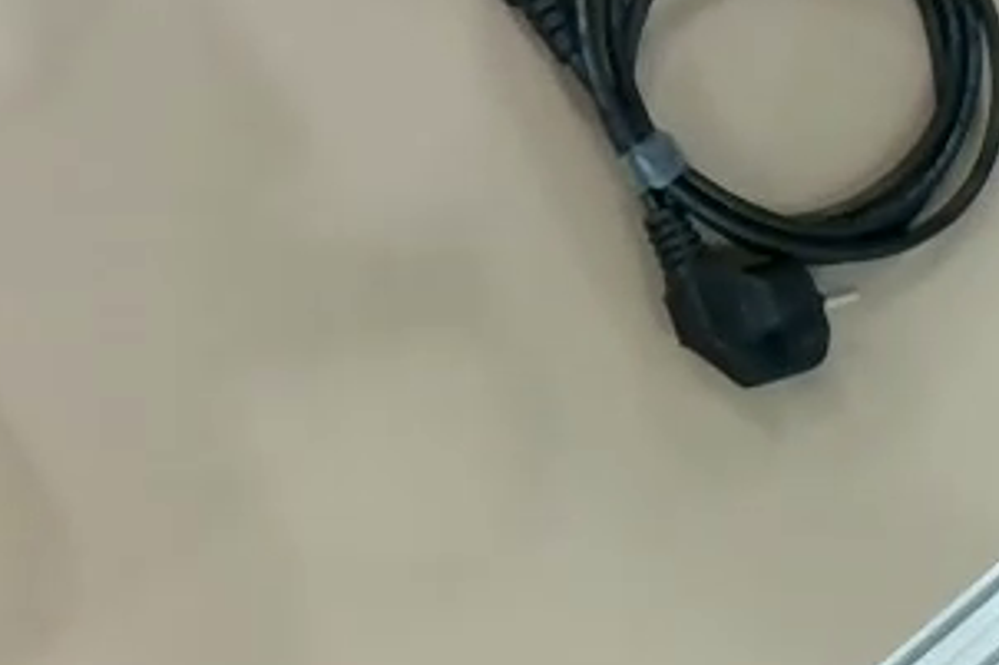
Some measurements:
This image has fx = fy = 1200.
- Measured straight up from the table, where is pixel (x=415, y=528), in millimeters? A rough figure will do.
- 0 millimeters
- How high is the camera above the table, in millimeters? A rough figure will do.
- 362 millimeters
